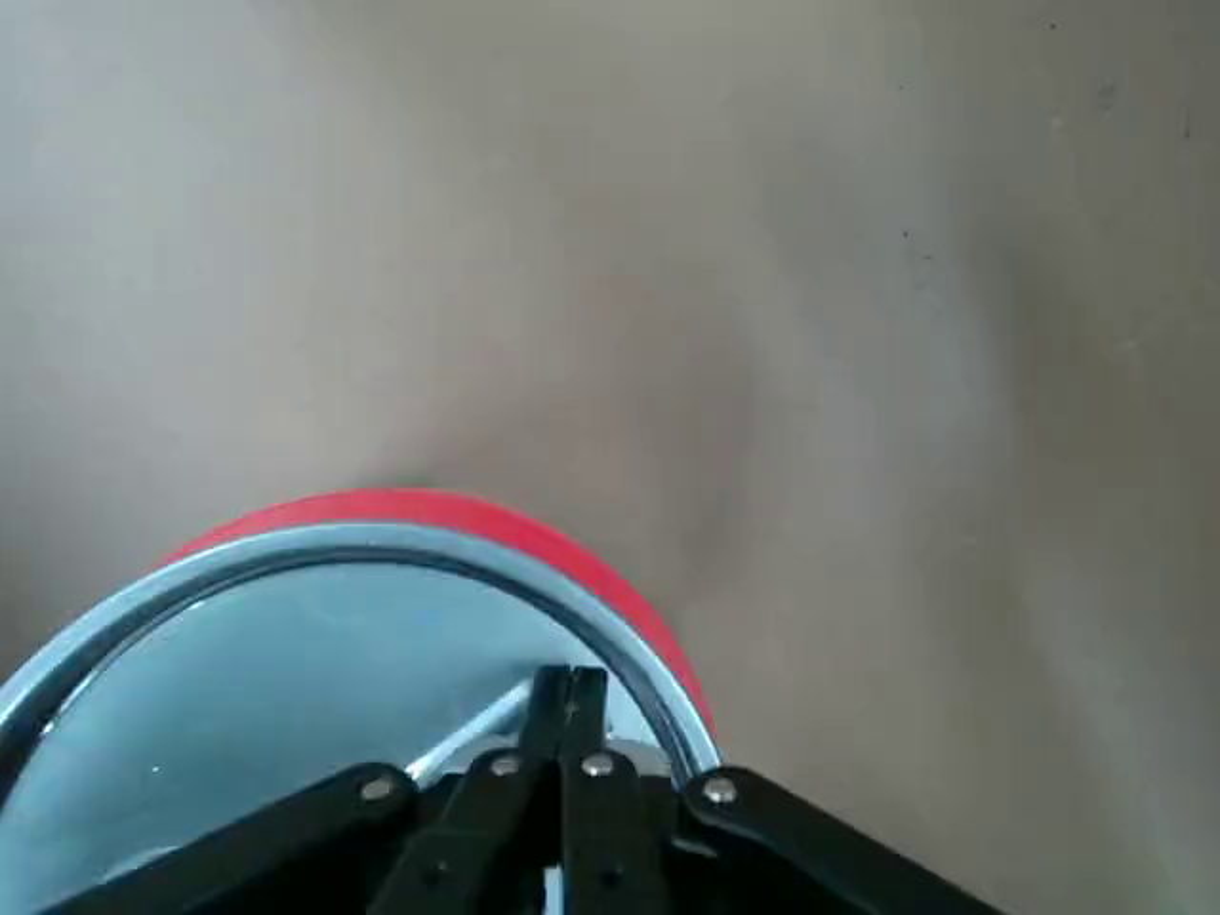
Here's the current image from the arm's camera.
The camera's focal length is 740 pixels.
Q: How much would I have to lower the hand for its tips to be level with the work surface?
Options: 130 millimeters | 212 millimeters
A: 212 millimeters
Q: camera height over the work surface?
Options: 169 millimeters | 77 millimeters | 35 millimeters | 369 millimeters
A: 369 millimeters
